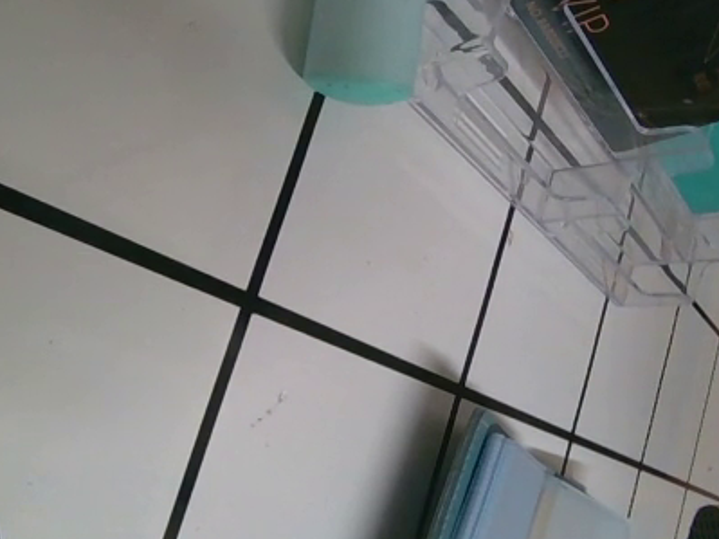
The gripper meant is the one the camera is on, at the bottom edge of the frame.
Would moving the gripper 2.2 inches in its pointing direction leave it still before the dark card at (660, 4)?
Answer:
yes
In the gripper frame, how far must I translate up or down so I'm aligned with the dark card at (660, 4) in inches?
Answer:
up by 2.2 inches
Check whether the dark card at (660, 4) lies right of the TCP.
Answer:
yes
